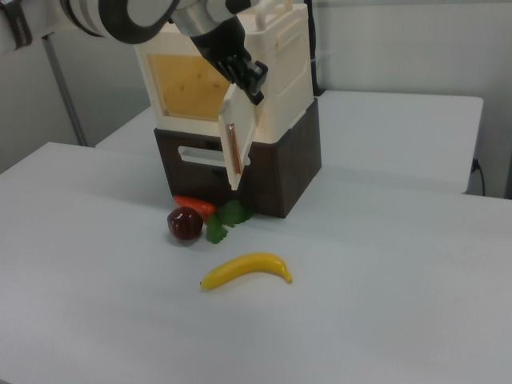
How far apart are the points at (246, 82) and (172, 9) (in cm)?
20.3
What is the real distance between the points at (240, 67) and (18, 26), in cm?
30.3
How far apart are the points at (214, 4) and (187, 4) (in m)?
0.03
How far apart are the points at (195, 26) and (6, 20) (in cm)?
23.1
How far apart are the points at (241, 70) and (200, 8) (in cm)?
12.8
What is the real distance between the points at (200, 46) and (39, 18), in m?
0.21
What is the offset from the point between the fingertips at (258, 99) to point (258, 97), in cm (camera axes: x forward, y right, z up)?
-2.2, 0.0, 0.0
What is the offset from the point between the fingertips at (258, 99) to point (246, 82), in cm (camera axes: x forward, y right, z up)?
-5.6, -2.1, 1.6
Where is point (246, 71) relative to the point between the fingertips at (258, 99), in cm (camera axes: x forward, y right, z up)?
-8.5, -2.0, 2.7
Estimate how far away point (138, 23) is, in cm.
57.1
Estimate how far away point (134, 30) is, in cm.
57.6
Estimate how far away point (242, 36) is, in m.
0.71
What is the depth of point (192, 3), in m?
0.63
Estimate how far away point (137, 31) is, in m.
0.58
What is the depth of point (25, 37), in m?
0.60
